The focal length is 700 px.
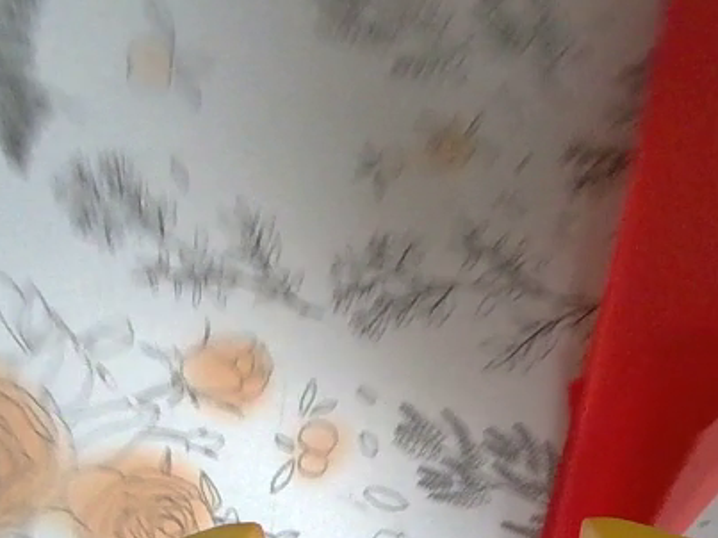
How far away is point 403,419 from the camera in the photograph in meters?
0.164

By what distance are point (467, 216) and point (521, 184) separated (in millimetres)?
15

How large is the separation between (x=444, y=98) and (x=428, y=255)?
0.114 ft

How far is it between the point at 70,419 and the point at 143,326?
0.026 meters

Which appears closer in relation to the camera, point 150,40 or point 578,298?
point 150,40

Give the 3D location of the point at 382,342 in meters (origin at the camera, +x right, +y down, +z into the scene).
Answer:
(0.006, 0.017, 0.160)

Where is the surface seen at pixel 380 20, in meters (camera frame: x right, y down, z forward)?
(0.005, -0.052, 0.148)

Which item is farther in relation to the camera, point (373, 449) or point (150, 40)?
point (373, 449)

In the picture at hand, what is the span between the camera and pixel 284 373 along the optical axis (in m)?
0.159

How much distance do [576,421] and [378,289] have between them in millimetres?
61

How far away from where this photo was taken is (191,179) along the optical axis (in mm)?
149

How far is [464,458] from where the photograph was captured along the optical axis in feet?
0.549

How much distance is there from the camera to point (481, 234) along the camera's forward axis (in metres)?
0.159

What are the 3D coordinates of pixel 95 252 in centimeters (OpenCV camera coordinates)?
(-5.4, -0.3, 14.9)

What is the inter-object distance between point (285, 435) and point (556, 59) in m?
0.105

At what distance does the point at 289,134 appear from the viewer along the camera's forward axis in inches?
5.91

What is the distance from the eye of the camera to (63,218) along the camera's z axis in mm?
147

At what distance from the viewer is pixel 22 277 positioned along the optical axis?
148mm

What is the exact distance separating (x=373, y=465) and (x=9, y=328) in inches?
3.33

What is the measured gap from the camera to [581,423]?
0.169m
